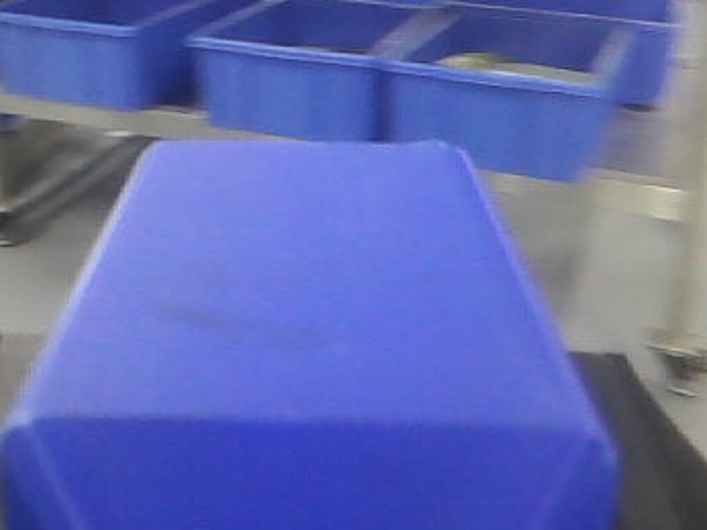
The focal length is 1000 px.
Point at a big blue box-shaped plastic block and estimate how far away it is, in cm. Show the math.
Position in the image: (302, 463)
Opposite edges: (1, 434), (608, 434)
Apparent span = 608 - 1 = 607 px
Actual span ≈ 4.5 cm
Depth = focal length · actual span / apparent span = 1000 · 4.5 / 607 = 7.4 cm
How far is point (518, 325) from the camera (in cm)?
8.7
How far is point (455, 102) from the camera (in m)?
1.592
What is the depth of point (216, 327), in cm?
8.6
